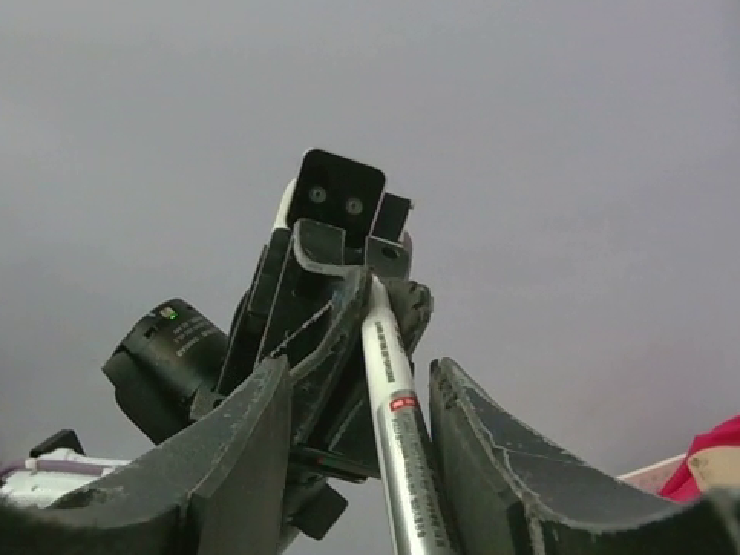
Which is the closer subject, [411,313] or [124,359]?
[411,313]

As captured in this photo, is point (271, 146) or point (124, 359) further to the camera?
point (271, 146)

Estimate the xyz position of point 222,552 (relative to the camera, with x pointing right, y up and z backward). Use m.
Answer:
(-0.017, -0.031, -0.075)

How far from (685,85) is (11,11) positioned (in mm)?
729

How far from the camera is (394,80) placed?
0.725 meters

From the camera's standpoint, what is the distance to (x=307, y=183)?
30.6 cm

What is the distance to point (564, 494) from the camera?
7.4 centimetres

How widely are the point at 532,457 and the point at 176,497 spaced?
46 mm

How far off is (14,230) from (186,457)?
0.733m

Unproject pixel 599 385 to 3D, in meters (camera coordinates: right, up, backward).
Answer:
(0.288, -0.136, -0.828)

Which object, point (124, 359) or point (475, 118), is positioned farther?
point (475, 118)

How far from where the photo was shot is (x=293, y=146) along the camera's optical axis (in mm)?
729

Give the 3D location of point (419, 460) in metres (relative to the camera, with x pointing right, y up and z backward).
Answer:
(0.009, -0.032, -0.115)

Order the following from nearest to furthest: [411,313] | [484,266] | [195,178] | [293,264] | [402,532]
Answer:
1. [402,532]
2. [411,313]
3. [293,264]
4. [195,178]
5. [484,266]

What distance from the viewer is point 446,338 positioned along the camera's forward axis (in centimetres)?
79.5

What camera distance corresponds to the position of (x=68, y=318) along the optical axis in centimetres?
74.5

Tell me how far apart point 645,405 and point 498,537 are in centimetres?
85.5

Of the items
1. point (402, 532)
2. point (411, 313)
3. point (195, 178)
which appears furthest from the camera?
point (195, 178)

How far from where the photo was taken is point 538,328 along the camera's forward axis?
0.804 meters

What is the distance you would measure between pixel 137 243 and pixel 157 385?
17.81 inches

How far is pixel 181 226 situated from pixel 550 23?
1.513ft

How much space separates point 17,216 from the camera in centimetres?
71.7

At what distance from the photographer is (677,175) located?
0.778 m
